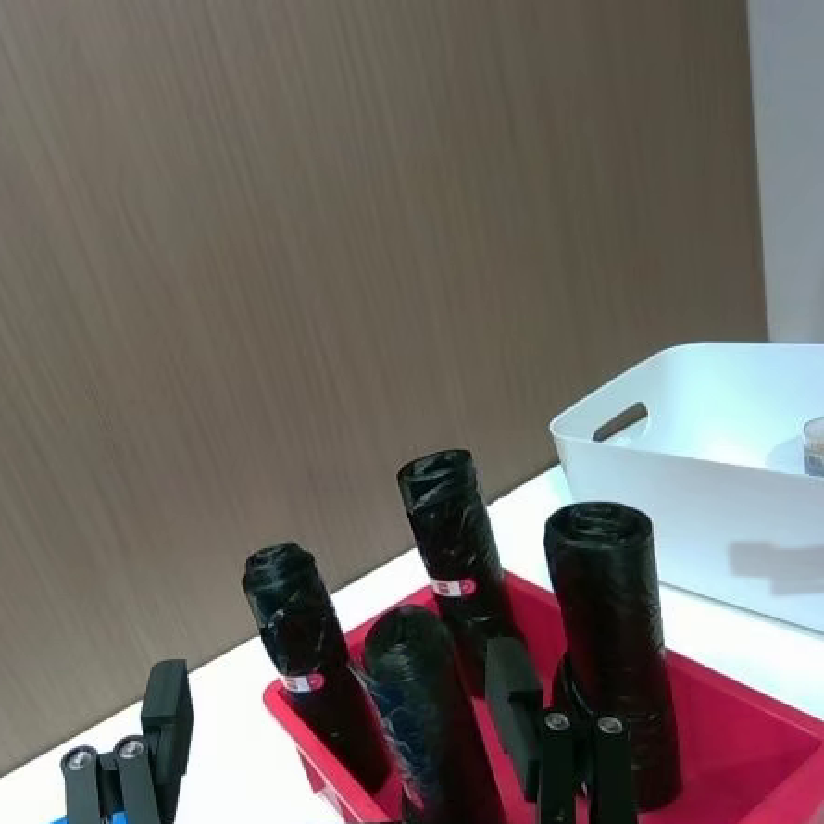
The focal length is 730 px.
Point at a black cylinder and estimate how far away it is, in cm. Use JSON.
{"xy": [599, 547], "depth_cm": 31.8}
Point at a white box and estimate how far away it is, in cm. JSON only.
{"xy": [756, 536], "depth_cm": 44.0}
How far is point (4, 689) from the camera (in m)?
0.537
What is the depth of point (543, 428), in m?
0.731
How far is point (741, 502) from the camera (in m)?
0.438
